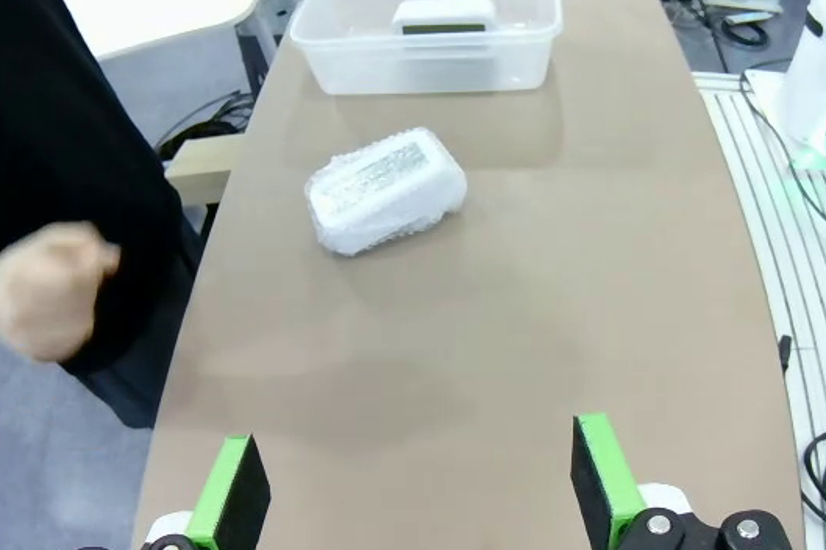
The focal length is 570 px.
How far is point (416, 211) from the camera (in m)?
0.552
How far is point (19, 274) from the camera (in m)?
0.351
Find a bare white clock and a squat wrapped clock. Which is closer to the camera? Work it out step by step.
Bare white clock: at (444, 14), depth ≈ 67.6 cm
Squat wrapped clock: at (383, 189), depth ≈ 53.9 cm
Depths: 53.9 < 67.6
Answer: squat wrapped clock
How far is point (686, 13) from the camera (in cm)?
212.8
